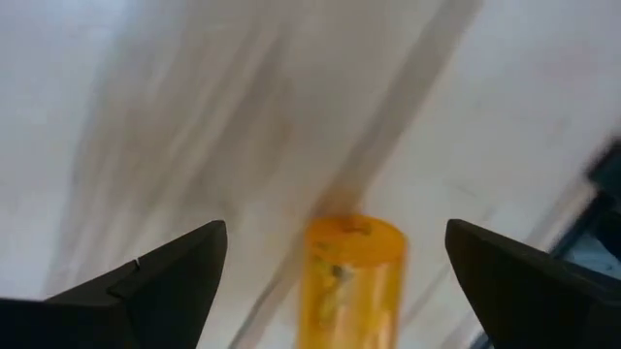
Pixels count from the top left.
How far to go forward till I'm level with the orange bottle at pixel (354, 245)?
Approximately 1.1cm
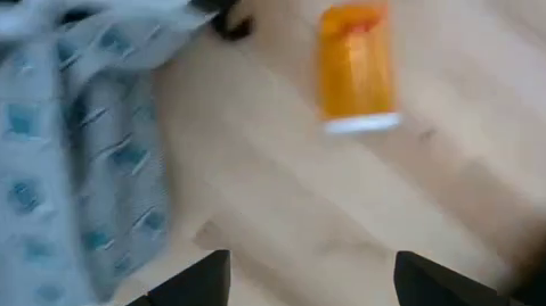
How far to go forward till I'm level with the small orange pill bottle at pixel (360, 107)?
Approximately 11.3cm
